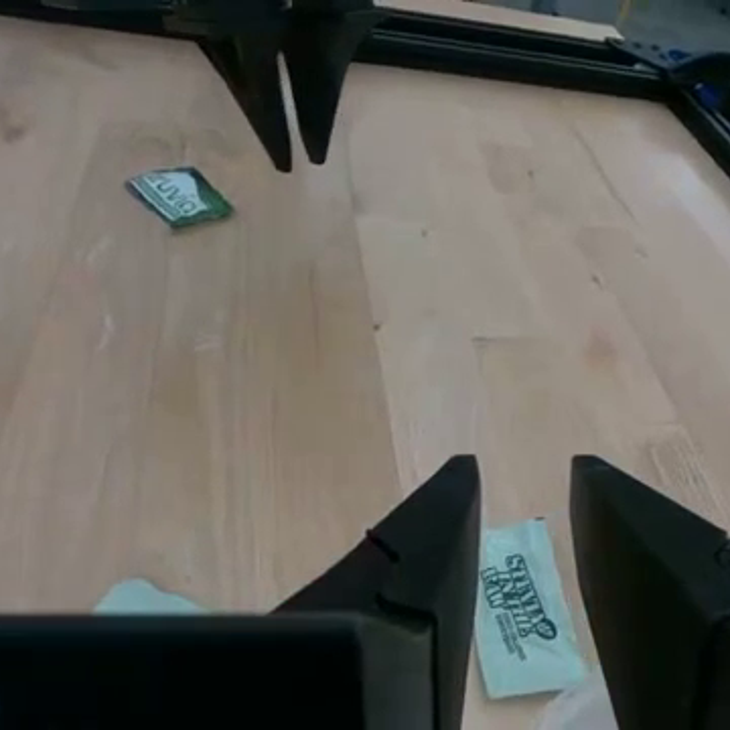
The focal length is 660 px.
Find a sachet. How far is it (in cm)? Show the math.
Pixel: (526, 607)
Edge pixels: (503, 528), (537, 693)
Size in the image = √((537 - 503)² + (693 - 528)²) = 168 px
Real size ≈ 5.8 cm
Depth = focal length · real size / size in the image = 660 · 5.8 / 168 = 22.8 cm
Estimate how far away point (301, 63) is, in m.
0.302
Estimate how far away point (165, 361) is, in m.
0.273
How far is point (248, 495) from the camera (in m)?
0.239
